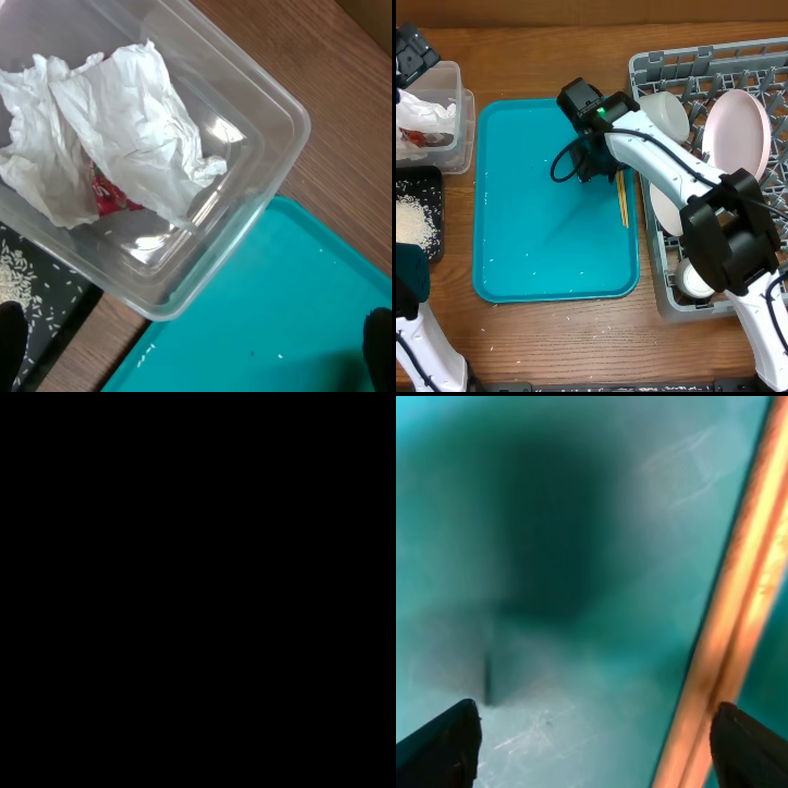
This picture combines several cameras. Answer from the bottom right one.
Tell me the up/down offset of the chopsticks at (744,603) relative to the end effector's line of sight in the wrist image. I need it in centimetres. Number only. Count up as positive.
2.9
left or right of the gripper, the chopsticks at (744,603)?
right
